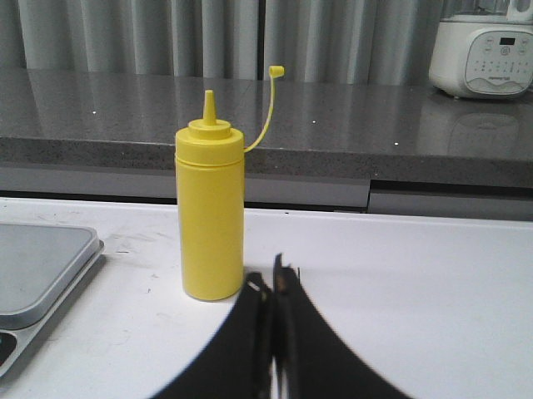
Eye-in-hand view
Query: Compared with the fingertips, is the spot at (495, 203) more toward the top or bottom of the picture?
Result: Top.
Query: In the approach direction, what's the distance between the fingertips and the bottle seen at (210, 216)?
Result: 23.8 centimeters.
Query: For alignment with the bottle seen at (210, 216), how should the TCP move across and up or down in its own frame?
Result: Left: 5.3 centimeters, then down: 8.1 centimeters.
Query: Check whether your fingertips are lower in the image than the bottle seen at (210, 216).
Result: Yes.
